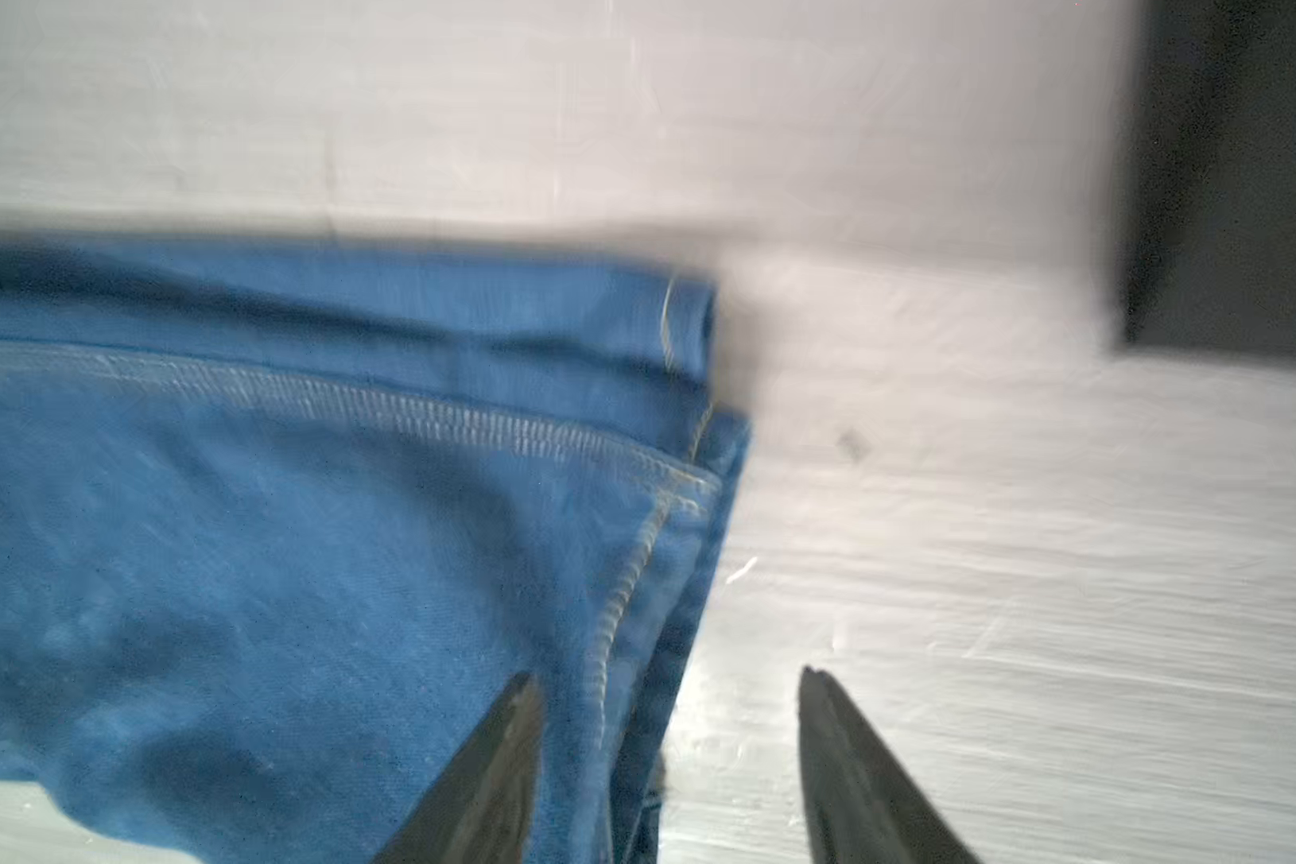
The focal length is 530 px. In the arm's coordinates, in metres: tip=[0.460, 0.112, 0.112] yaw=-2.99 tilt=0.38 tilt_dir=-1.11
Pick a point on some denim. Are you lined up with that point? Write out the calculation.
Denim: pixel (327, 484)
Going straight down, the gripper lands at: (702, 517)
Offset right in the picture ≈ -0.127 m
Offset up in the picture ≈ 0.011 m
Picture right, in the arm's axes = (cos(yaw), sin(yaw)) = (cos(-2.99), sin(-2.99)) = (-0.989, -0.151)
Picture up, in the arm's axes = (-sin(yaw), cos(yaw)) = (0.151, -0.989)
Move = offset right × picture right + offset up × picture up = -0.127 × (-0.989, -0.151) + 0.011 × (0.151, -0.989) = (0.127, 0.008) m
Target = tip + move = (0.460, 0.112) + (0.127, 0.008) = (0.587, 0.120) m
Distance to move = √(0.127² + 0.008²) = 0.127 m
Lined up (within 0.02 m)? 0.127 ≥ 0.02, so no
